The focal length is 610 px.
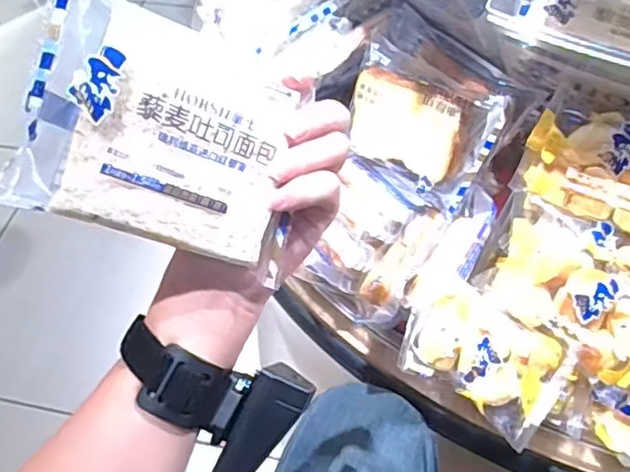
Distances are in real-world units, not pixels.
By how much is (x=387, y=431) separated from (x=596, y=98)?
316 millimetres

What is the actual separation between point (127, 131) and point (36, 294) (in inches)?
49.12

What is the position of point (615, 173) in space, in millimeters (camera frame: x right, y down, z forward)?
(219, -46, 434)

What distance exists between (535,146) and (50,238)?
1.231 m

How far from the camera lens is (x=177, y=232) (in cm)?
30.0

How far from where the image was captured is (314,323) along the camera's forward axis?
25.48 inches

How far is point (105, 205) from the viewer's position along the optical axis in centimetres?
28.8

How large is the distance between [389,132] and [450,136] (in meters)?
0.060

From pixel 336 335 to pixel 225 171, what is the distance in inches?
13.96

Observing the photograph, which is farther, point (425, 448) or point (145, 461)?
point (425, 448)

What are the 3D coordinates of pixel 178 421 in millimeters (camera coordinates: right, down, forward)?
(-71, 96, 320)

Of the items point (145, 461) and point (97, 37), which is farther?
point (145, 461)

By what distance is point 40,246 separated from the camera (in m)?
1.409

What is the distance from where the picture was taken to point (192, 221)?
0.990 feet

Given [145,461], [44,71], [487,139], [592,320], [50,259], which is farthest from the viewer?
[50,259]

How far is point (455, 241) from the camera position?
1.739 feet

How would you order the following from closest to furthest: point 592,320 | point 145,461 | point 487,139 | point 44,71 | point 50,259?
point 44,71 → point 145,461 → point 592,320 → point 487,139 → point 50,259

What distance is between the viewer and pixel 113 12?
0.939 feet

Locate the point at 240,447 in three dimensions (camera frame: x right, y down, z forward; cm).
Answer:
(-4.1, 11.6, 33.6)

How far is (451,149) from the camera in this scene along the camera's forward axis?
512mm

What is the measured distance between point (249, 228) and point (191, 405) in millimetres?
97

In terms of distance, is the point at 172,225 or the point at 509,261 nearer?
the point at 172,225

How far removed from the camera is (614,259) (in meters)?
0.461
